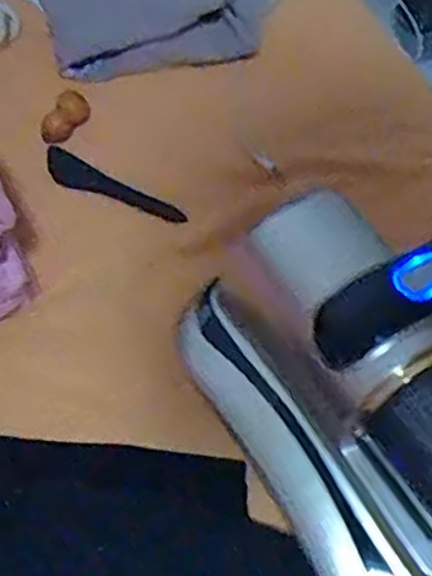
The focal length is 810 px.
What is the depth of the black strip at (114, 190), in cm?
58.2
